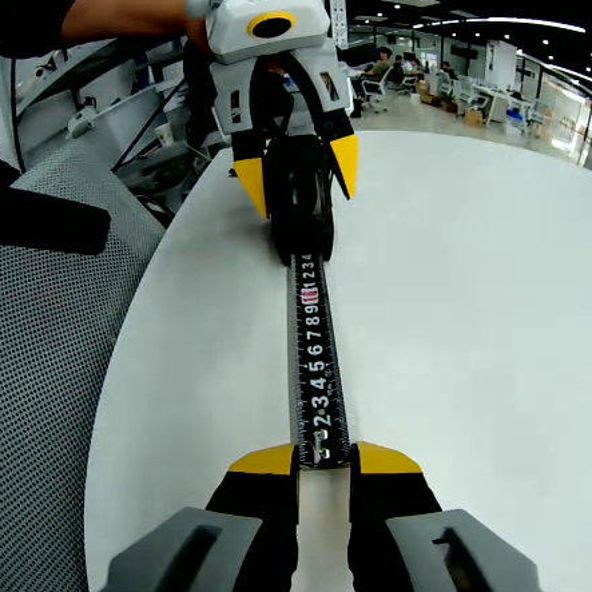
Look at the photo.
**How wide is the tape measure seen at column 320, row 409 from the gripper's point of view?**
2.4 cm

